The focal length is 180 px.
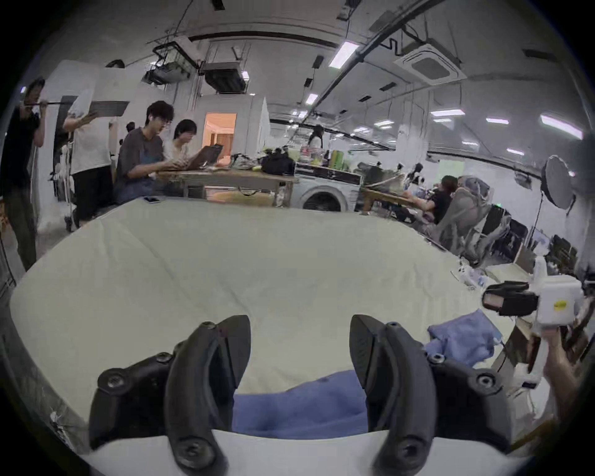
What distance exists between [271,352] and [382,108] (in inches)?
350.06

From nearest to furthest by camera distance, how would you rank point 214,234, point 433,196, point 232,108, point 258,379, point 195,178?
1. point 258,379
2. point 214,234
3. point 195,178
4. point 433,196
5. point 232,108

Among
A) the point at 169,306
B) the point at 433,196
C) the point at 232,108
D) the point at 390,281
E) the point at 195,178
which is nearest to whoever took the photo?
the point at 169,306

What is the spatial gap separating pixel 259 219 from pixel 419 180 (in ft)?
14.128

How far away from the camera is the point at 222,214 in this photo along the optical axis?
78.3 cm

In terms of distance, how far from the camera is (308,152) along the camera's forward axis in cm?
162.4

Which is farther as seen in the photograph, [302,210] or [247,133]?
[247,133]

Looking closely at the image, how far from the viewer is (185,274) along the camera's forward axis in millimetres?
361

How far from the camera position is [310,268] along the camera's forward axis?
0.492 meters

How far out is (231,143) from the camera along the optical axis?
5.186 m

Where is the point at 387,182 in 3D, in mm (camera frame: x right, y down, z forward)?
(855, -539, 1491)

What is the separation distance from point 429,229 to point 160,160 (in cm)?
247.6

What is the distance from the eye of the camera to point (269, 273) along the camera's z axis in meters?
0.439

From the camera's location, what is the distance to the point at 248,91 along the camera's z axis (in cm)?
506.1

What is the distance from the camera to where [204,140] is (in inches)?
192.23

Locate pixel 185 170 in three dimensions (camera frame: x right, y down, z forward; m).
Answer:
(-0.740, -0.450, 0.962)

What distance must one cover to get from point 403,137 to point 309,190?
6422mm

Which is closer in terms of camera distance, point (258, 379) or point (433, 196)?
point (258, 379)

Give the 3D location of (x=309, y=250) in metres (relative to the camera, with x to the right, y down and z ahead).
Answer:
(0.039, 0.041, 0.592)

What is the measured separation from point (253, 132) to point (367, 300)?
627.1 centimetres

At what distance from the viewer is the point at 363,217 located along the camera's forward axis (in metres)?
1.224

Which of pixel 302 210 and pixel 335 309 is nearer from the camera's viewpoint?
pixel 335 309

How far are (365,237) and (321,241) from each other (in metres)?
0.262
